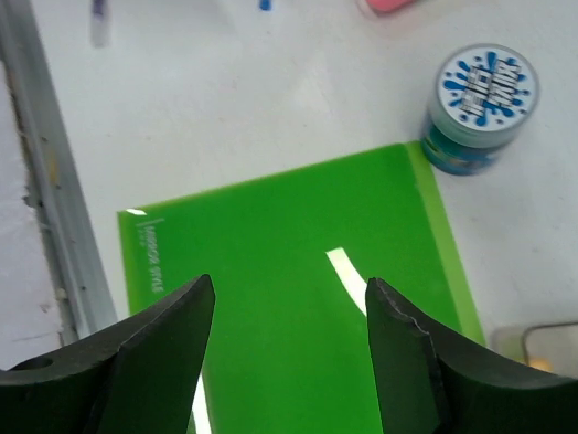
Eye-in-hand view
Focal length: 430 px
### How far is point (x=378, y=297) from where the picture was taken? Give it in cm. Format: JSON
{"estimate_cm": 12.6}

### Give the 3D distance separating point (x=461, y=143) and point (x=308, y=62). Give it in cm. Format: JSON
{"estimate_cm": 15.8}

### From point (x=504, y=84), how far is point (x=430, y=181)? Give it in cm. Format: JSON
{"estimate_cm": 8.7}

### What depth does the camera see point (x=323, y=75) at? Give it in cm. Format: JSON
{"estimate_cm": 36.6}

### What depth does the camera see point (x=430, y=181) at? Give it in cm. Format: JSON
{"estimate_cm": 32.6}

